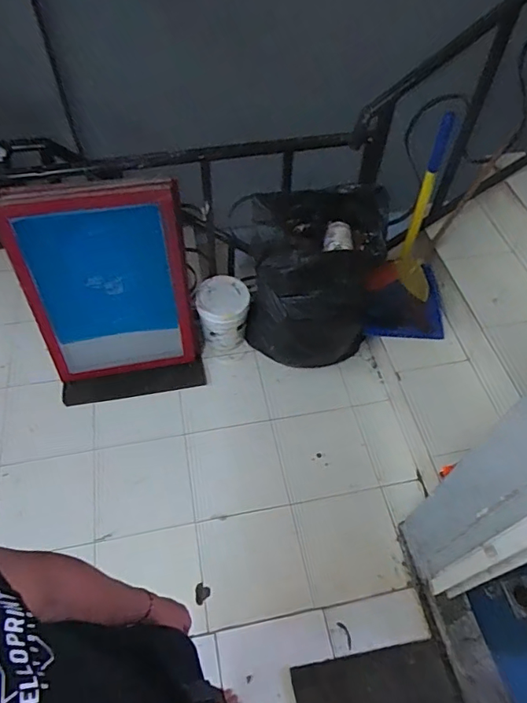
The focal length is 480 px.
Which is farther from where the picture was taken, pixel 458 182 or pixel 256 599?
pixel 458 182

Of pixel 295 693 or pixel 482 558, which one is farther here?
pixel 295 693

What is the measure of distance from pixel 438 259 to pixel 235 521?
3.919 feet

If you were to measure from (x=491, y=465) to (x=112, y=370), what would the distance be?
55.89 inches

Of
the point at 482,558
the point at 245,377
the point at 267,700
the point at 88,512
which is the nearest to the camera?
the point at 482,558

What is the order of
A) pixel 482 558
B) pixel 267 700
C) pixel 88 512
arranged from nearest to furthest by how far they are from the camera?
pixel 482 558, pixel 267 700, pixel 88 512

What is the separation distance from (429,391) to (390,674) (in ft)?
2.987

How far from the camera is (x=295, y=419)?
1841 mm

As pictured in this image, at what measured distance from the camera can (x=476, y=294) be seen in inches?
68.37

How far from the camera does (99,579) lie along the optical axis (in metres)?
0.568

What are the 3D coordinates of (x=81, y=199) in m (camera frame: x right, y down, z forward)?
(-0.549, -0.459, 1.459)

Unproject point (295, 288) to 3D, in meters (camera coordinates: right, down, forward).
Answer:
(0.100, -0.199, 1.522)

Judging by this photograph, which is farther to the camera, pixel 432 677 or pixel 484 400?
pixel 484 400

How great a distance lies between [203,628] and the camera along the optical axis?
4.656ft

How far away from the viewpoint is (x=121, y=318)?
1755 millimetres

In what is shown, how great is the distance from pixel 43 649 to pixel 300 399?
1.610 meters

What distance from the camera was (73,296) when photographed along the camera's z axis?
5.478ft

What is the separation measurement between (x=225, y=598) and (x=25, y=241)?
1.261m

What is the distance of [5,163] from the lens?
158.5 cm

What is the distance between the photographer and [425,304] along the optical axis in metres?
1.830

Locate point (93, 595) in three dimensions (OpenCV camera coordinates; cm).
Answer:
(-19.2, 27.6, 54.6)

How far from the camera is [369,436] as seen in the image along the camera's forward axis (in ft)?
5.867

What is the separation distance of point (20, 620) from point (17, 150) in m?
1.659
